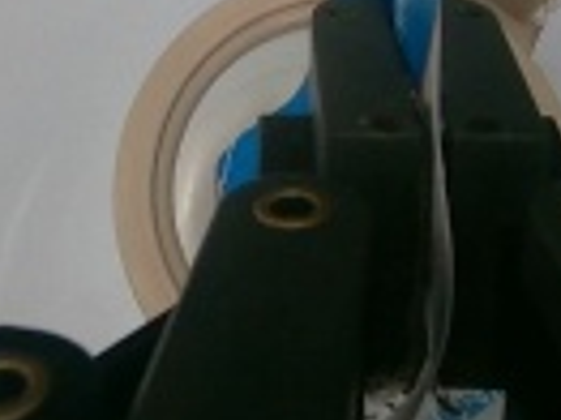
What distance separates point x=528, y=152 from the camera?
Around 8.6 cm.
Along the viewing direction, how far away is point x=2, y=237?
Around 24.5 cm.
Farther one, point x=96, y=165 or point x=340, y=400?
Point x=96, y=165.
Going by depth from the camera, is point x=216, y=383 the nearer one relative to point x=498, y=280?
Yep.
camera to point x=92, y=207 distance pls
Around 24.7 cm.
